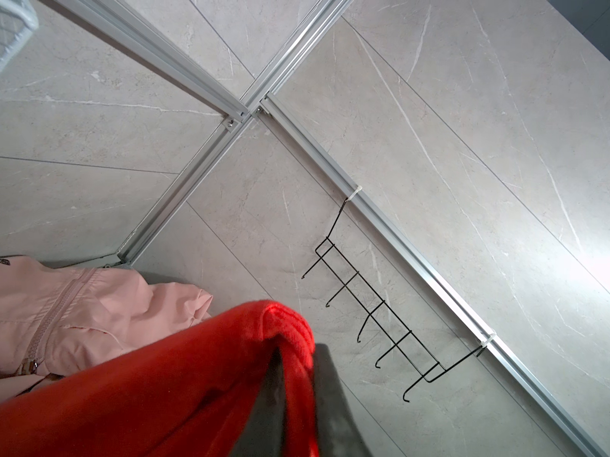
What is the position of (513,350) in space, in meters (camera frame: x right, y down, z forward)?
(0.415, 0.227, 0.524)

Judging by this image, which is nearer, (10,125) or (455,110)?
(10,125)

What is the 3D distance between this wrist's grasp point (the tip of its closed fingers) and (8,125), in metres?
0.367

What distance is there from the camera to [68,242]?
1.461 ft

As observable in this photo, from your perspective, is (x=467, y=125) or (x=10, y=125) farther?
(x=467, y=125)

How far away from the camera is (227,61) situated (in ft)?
1.358

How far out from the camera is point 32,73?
0.235 meters

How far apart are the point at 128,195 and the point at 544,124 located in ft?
2.579

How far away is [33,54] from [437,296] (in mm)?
664

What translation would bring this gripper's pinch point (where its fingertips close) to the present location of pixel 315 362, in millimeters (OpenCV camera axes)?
(5, -6, -9)

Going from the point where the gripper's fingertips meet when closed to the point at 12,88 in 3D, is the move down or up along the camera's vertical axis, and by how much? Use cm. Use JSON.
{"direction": "up", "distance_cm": 17.0}

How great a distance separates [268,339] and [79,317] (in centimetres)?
35.2

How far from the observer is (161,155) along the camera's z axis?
1.524ft

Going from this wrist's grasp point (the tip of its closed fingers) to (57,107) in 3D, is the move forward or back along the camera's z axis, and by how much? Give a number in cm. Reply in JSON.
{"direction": "forward", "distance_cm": 17.7}

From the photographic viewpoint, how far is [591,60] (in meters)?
0.447

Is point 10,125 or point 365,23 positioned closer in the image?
point 10,125

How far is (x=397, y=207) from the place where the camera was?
530 millimetres

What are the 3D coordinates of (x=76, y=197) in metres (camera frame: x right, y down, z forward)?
(-0.350, -0.045, 0.387)

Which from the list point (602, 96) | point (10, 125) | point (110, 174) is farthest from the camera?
point (602, 96)

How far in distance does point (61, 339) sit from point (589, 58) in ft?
2.930

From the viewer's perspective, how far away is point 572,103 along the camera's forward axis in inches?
18.10

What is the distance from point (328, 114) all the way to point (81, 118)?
1.334 ft

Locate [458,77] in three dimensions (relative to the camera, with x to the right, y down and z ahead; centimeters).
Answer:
(29.4, -27.3, 48.4)

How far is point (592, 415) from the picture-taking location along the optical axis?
514 millimetres

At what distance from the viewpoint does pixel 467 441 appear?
0.559 metres

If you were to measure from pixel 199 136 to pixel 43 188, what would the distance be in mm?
253

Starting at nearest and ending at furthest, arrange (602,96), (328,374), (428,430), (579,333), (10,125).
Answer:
(328,374)
(10,125)
(602,96)
(579,333)
(428,430)
